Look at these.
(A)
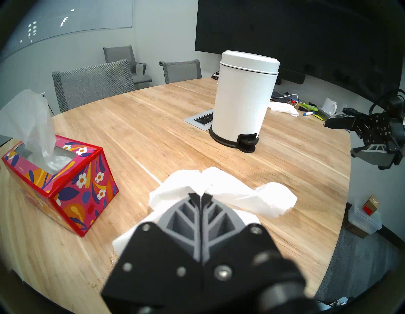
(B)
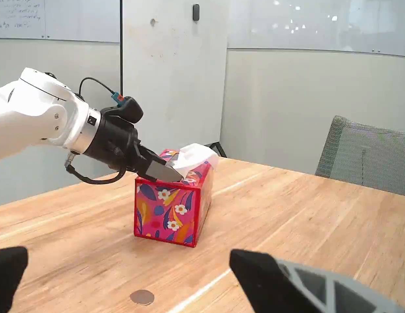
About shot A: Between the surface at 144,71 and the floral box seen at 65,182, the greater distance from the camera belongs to the surface at 144,71.
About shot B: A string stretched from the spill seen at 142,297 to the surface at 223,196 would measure 43.3 cm.
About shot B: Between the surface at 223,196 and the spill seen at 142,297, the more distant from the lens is the surface at 223,196.
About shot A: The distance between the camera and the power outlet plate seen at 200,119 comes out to 64.8 cm.
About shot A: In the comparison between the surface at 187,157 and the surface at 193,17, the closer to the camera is the surface at 187,157.
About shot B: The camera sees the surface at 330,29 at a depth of 259.5 cm.
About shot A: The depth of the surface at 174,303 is 4.2 cm.
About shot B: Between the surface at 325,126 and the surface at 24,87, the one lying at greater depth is the surface at 325,126.
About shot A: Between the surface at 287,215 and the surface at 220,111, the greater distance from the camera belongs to the surface at 220,111.
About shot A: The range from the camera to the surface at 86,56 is 176.8 cm.
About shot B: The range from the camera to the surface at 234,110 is 318.8 cm.
